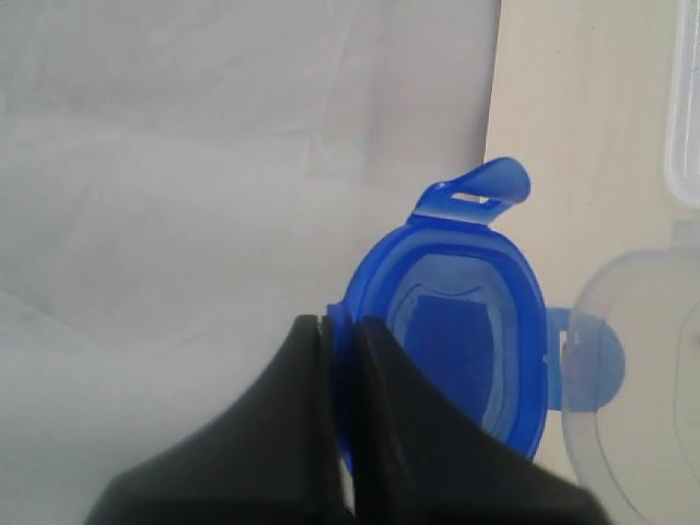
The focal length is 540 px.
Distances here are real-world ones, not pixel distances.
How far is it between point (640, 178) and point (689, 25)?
0.10 meters

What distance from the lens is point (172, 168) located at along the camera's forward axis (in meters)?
0.49

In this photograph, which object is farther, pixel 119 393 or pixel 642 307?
pixel 119 393

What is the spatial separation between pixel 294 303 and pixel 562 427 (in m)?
0.25

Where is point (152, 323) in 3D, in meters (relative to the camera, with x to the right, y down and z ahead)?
(-0.175, 0.076, 0.484)

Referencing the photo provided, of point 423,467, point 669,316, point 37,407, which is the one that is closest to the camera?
point 423,467

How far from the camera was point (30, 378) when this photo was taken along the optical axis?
0.46 meters

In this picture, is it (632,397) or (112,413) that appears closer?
(632,397)

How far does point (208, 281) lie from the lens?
49.6 cm

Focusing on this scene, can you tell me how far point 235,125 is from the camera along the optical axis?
50.4cm

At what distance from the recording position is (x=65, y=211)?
47.1 centimetres

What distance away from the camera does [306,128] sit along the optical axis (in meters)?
0.52

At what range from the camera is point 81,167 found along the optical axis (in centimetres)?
47.5

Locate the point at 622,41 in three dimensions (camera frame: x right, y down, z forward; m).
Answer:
(0.197, -0.141, 0.390)

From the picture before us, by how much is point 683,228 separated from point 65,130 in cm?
47.8

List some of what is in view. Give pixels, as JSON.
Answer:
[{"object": "blue lid", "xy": [459, 329]}]

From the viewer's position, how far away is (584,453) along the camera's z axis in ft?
1.27

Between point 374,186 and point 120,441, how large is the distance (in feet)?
1.07
